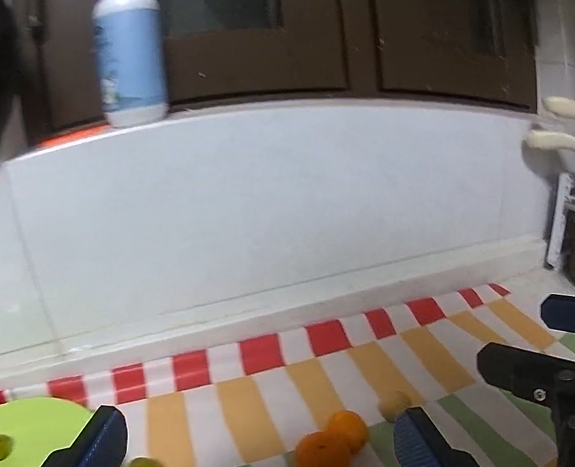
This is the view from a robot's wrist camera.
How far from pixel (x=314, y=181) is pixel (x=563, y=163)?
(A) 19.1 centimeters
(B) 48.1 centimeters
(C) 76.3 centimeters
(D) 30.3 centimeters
B
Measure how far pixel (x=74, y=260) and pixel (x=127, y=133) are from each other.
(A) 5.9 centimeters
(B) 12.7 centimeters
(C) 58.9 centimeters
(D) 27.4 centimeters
B
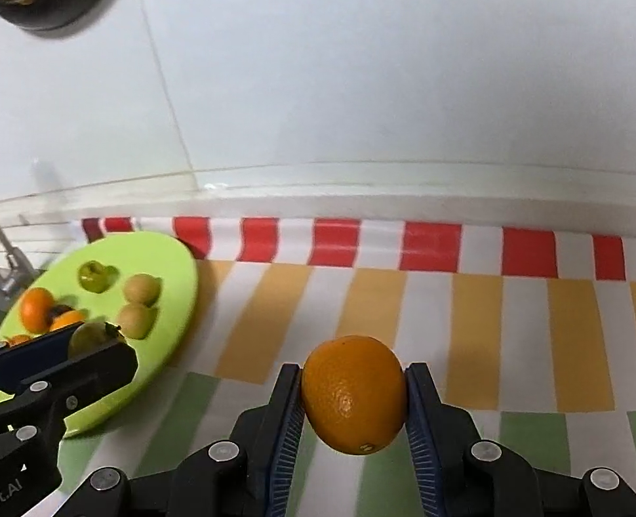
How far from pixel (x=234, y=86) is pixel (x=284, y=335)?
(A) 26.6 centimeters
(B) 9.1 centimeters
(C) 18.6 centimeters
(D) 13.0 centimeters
C
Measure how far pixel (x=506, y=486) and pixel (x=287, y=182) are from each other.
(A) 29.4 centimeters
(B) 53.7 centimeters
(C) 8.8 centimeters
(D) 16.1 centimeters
A
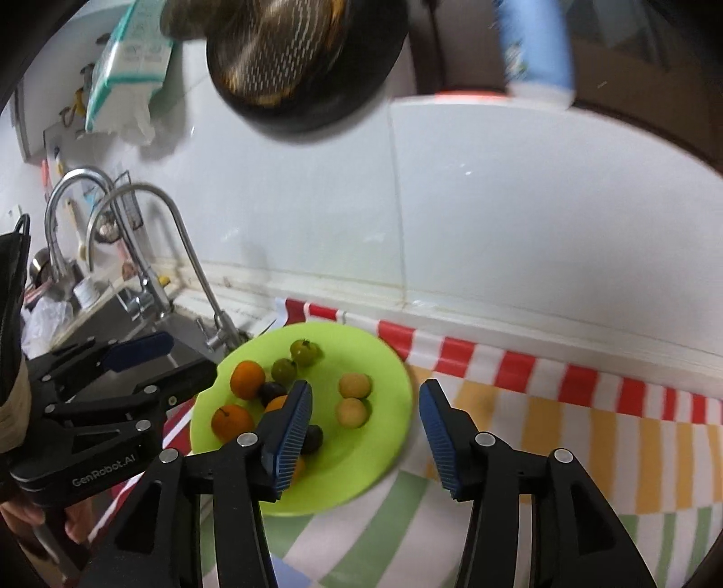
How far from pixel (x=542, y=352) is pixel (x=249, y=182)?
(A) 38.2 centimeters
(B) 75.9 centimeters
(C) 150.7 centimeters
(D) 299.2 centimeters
A
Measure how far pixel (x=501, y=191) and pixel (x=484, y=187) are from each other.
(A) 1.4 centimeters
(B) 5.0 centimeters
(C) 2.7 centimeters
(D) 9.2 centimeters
A
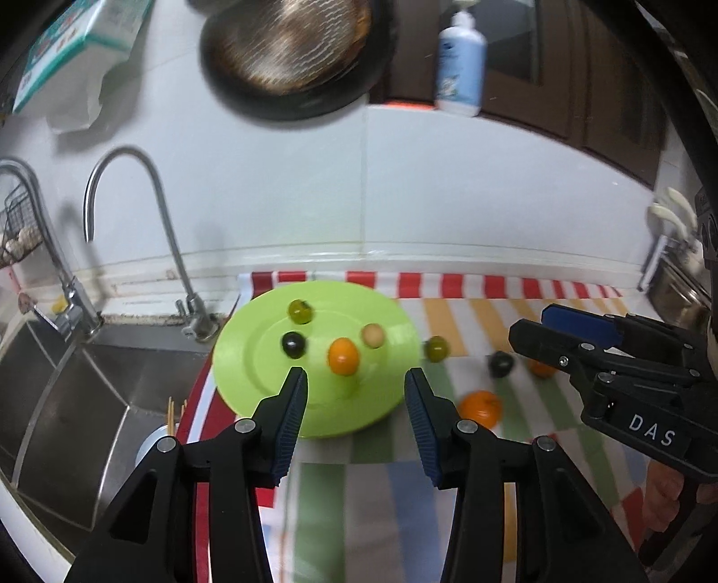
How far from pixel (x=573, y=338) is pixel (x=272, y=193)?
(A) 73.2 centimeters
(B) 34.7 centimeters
B
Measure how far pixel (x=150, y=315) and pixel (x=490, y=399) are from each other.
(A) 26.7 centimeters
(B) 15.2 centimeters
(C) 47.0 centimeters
C
